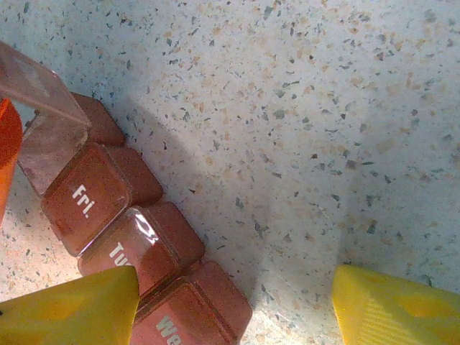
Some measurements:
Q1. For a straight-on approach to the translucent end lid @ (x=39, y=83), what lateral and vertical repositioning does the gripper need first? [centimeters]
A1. Left 6.9 cm; up 5.8 cm

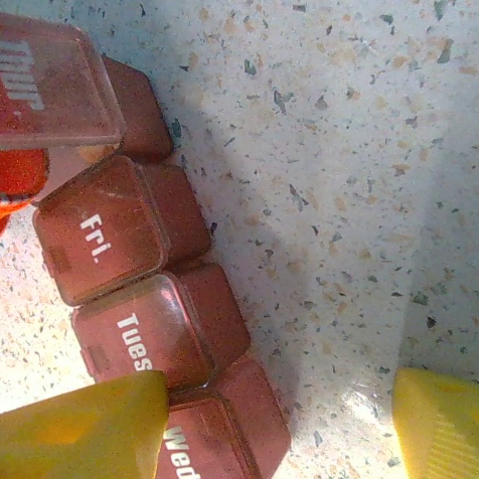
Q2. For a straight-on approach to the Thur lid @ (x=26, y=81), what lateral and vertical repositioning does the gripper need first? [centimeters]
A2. Left 5.3 cm; up 6.6 cm

